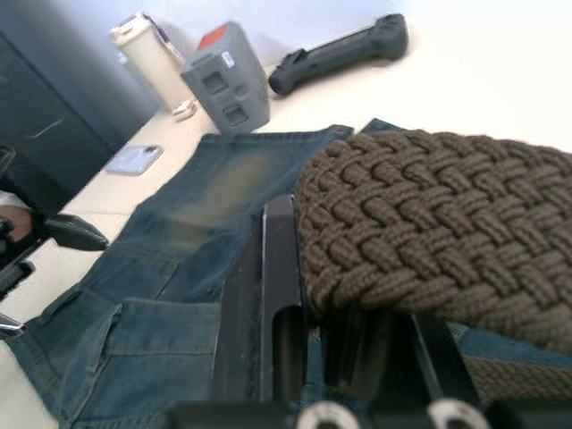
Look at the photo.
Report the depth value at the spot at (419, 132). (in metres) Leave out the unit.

0.068

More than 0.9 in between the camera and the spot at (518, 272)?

Yes

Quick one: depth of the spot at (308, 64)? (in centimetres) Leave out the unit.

56.9

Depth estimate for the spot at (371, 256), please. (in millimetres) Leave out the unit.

57

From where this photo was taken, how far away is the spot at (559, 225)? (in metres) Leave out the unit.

0.056

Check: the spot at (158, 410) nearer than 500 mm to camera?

Yes

